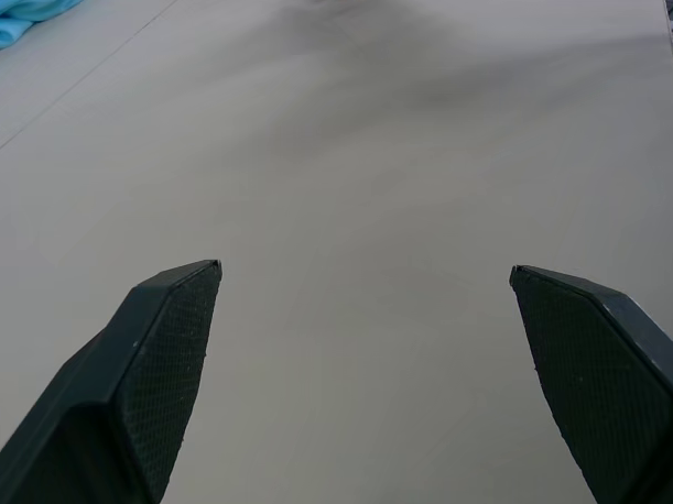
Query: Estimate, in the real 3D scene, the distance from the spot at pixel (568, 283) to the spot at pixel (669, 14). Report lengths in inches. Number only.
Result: 12.9
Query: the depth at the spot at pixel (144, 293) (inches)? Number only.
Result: 2.9
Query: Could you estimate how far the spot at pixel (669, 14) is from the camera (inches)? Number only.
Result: 11.6
